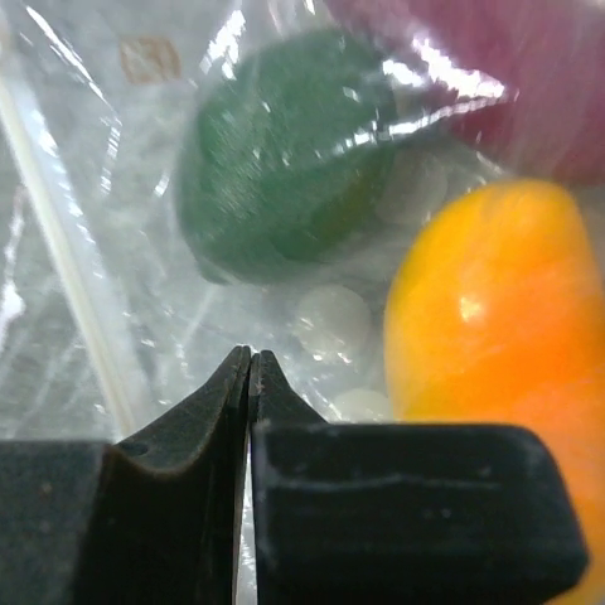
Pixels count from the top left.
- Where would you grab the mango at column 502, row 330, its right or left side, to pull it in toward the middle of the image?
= left
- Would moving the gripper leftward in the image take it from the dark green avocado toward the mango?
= no
